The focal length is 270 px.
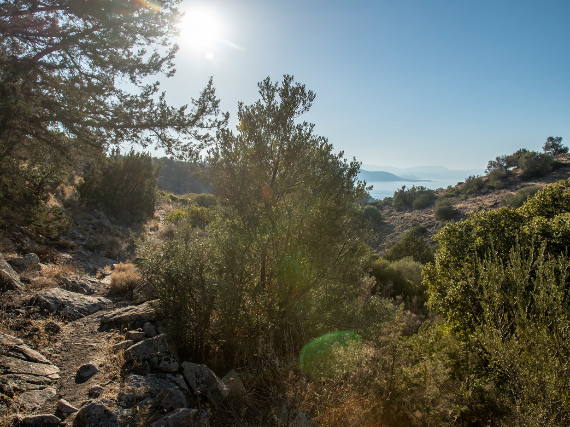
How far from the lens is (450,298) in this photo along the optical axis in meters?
6.33

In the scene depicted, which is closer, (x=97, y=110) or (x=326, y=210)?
(x=326, y=210)

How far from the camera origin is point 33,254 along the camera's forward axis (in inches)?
245

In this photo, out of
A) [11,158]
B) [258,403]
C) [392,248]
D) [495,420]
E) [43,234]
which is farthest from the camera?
[392,248]

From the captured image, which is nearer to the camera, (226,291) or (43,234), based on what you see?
(226,291)

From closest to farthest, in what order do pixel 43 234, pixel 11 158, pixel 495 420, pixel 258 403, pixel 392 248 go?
pixel 258 403 < pixel 495 420 < pixel 11 158 < pixel 43 234 < pixel 392 248

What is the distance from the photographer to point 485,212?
24.9ft

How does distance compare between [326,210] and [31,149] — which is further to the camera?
[31,149]

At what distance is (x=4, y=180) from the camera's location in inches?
256

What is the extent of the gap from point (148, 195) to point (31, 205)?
442 inches

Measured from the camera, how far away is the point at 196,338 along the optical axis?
453 cm

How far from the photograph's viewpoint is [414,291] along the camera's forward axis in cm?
1315

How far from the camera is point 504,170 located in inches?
1389

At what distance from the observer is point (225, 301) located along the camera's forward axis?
4350 mm

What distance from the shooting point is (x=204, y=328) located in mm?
4581

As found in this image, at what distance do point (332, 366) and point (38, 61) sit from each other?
9.60m

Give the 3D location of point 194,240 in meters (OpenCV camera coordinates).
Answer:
(-1.71, 0.52, 5.07)

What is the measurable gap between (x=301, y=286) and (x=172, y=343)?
234 centimetres

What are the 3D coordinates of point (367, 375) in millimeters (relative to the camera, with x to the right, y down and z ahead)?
(1358, 2667, 4443)

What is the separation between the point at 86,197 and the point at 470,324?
17.7 m

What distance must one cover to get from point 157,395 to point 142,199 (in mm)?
16983

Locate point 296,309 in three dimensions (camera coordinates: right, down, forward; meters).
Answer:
(0.20, 1.71, 4.78)

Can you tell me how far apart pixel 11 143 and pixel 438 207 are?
35.3 metres
